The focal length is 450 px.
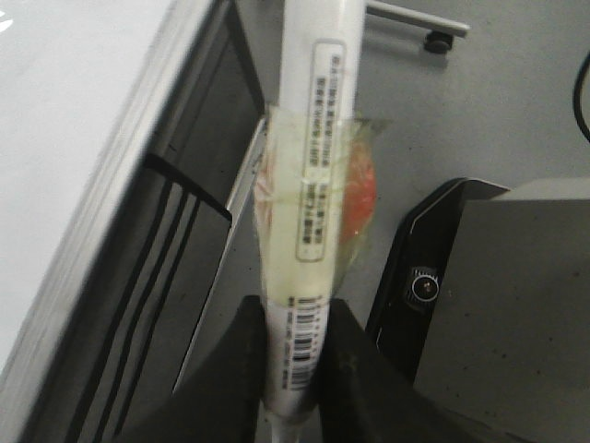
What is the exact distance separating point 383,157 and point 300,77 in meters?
1.050

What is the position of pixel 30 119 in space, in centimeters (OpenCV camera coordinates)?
(-12.5, -3.9, 21.6)

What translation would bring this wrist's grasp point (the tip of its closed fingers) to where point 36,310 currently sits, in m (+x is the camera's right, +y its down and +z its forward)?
(-0.127, 0.020, 0.110)

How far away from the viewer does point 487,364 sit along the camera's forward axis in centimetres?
63.3

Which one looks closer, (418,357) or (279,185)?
(279,185)

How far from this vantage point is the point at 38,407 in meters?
0.233

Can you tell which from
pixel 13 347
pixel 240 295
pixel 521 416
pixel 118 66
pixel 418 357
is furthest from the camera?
pixel 240 295

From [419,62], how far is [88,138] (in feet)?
3.466

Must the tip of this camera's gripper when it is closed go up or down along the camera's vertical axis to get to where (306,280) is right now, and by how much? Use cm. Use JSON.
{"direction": "up", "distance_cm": 1.7}

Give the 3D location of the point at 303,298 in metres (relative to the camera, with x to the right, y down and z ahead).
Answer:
(0.002, 0.020, 0.095)

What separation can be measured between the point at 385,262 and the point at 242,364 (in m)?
1.002

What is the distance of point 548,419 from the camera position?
499 mm

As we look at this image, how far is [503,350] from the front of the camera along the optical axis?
0.607 meters

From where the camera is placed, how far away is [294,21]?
3.17 inches

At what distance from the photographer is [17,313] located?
22.0 centimetres

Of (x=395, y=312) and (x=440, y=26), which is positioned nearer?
(x=395, y=312)

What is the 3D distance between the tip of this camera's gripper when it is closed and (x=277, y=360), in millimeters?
18

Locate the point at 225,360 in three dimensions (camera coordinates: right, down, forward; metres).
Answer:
(-0.013, 0.029, 0.083)

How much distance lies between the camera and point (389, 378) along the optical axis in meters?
0.080

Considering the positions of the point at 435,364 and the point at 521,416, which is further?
the point at 435,364

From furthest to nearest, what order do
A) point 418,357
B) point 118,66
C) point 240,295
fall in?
1. point 240,295
2. point 418,357
3. point 118,66

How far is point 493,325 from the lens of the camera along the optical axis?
2.115 ft

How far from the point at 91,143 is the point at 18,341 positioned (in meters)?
0.102

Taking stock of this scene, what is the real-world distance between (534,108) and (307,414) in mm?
1192

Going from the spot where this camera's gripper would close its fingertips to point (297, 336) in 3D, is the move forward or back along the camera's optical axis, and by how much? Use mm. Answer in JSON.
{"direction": "back", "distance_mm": 19}

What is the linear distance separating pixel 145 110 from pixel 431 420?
8.91 inches

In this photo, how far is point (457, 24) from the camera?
1.101m
